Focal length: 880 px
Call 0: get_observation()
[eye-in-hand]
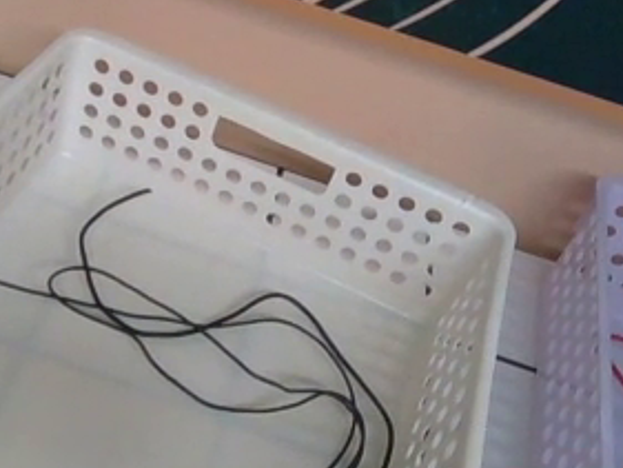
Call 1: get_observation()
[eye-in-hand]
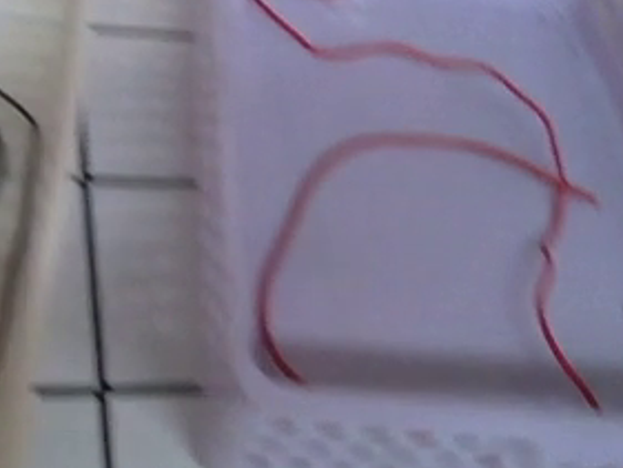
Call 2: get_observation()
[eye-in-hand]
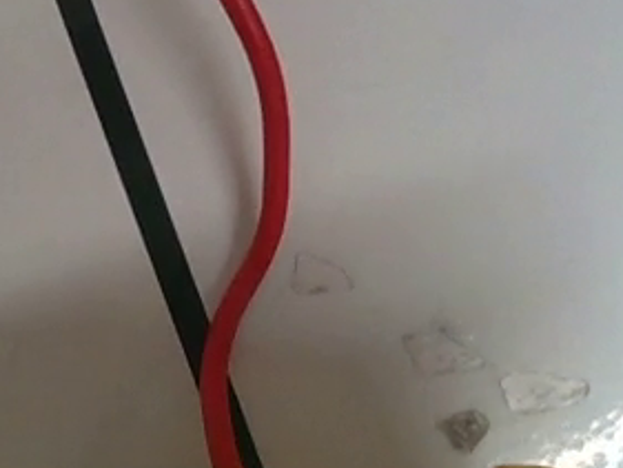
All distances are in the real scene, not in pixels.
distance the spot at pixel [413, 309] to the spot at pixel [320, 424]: 18 mm.
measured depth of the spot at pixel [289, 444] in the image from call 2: 105 mm.
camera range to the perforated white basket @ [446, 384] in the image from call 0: 408 mm.
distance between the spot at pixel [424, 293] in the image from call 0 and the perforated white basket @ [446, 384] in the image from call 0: 92 mm.
